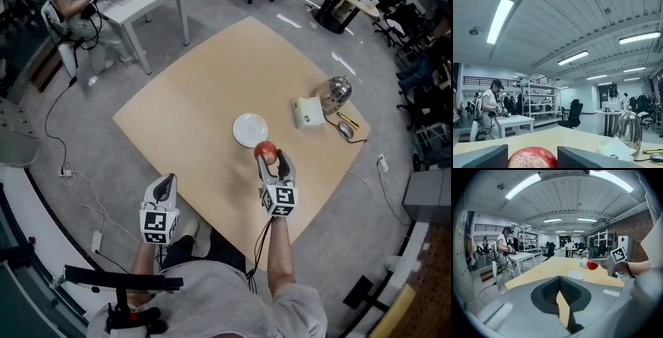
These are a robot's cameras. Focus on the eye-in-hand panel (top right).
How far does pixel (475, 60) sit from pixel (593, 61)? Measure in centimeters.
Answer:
493.1 centimeters
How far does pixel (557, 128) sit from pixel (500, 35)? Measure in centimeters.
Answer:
235.1 centimeters
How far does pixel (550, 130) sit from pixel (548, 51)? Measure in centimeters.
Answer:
291.7 centimeters
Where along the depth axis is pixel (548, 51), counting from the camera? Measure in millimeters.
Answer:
3161 millimeters
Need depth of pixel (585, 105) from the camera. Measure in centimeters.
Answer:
537.1 centimeters
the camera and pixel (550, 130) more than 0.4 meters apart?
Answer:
Yes
